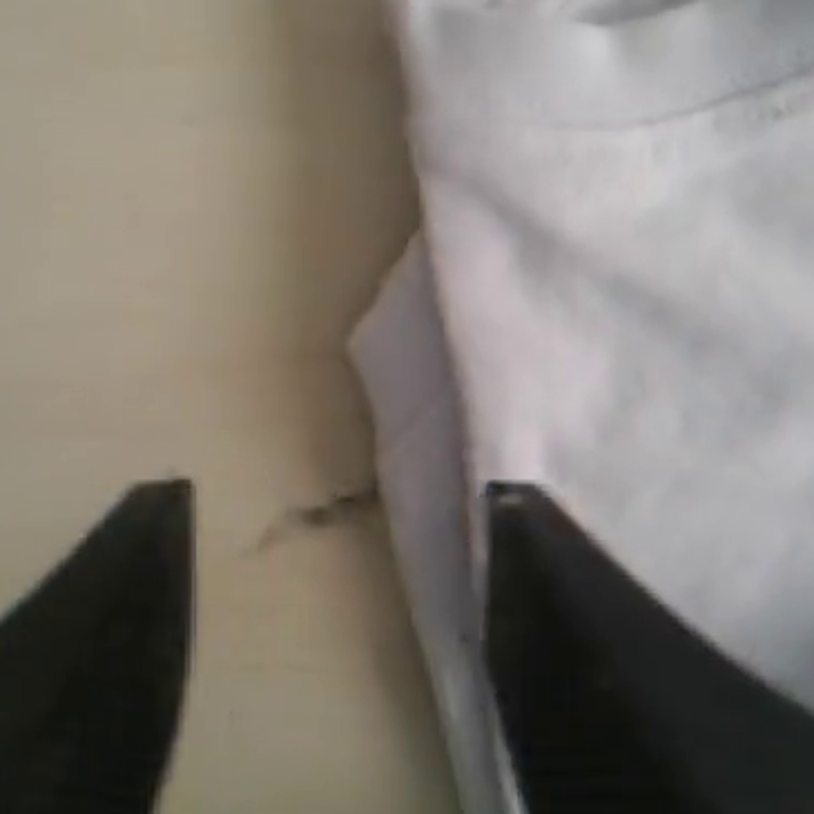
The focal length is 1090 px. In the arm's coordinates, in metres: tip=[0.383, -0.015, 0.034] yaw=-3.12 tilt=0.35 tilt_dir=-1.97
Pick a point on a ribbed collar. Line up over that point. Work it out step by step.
Ribbed collar: pixel (761, 30)
Spot straight below the gripper: (292, 457)
Gap right in the image ≈ 0.081 m
Gap up in the image ≈ 0.069 m
Image right, in the arm's axes = (cos(yaw), sin(yaw)) = (cos(-3.12), sin(-3.12)) = (-1.000, -0.022)
Image up, in the arm's axes = (-sin(yaw), cos(yaw)) = (0.022, -1.000)
Move = gap right × image right + gap up × image up = 0.081 × (-1.000, -0.022) + 0.069 × (0.022, -1.000) = (-0.079, -0.071) m
Goal = tip + move = (0.383, -0.015) + (-0.079, -0.071) = (0.304, -0.086) m
Length of the move = √((-0.079)² + (-0.071)²) = 0.106 m
Lined up to begin with (within 0.02 m)? 0.106 ≥ 0.02, so no
